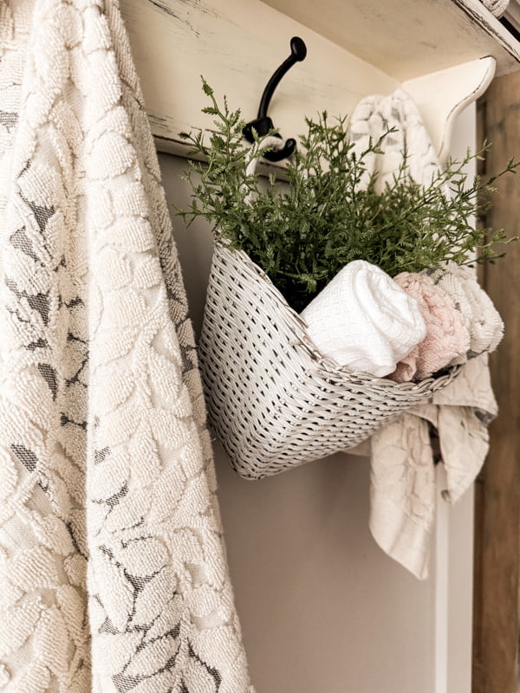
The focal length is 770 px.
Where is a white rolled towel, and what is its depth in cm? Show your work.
Location: (364, 320)
Opposite edges: (316, 296), (415, 346)
Size in the image = sqrt((415 - 316)**2 + (346 - 296)**2) = 111 px
Actual size ~ 9.4 cm
Distance = focal length * actual size / size in the image = 770 * 9.4 / 111 = 65.2 cm
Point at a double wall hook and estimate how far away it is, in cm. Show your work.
Location: (265, 101)
Opposite edges: (264, 157), (293, 36)
Size in the image = sqrt((293 - 264)**2 + (157 - 36)**2) = 124 px
Actual size ~ 13.5 cm
Distance = focal length * actual size / size in the image = 770 * 13.5 / 124 = 83.8 cm
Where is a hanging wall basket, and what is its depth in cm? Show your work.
Location: (283, 378)
Opposite edges: (205, 307), (356, 443)
Size in the image = sqrt((356 - 205)**2 + (443 - 307)**2) = 203 px
Actual size ~ 19.2 cm
Distance = focal length * actual size / size in the image = 770 * 19.2 / 203 = 72.8 cm
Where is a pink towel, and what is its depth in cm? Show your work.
Location: (437, 330)
Opposite edges: (428, 377), (431, 279)
Size in the image = sqrt((431 - 428)**2 + (377 - 279)**2) = 98 px
Actual size ~ 9.1 cm
Distance = focal length * actual size / size in the image = 770 * 9.1 / 98 = 71.5 cm
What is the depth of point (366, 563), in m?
1.139
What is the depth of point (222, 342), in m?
0.767
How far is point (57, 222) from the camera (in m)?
0.645
